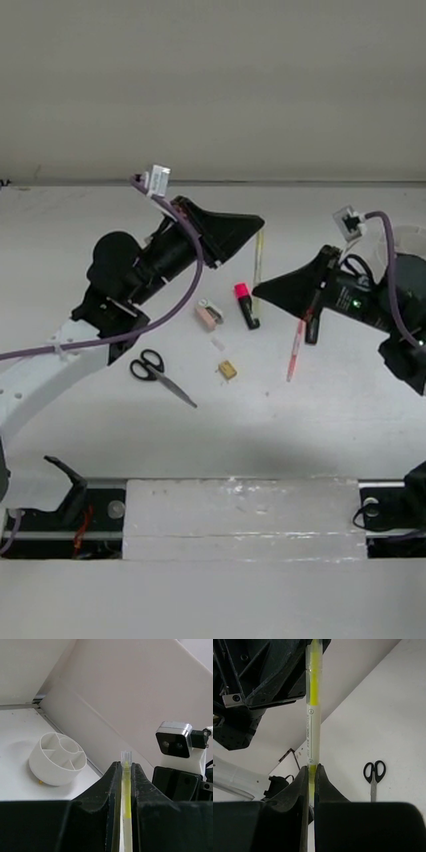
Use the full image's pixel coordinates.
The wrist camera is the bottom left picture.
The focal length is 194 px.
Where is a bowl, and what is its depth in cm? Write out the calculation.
Position in the image: (57, 758)
Edge pixels: (36, 744), (76, 776)
Size in pixels = sqrt((76 - 36)^2 + (776 - 744)^2) = 51 px
Real size: about 13.7 cm
Distance = focal length * real size / size in pixels = 194 * 13.7 / 51 = 52.1 cm
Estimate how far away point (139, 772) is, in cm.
11.9
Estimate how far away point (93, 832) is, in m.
0.054
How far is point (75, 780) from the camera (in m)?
0.653
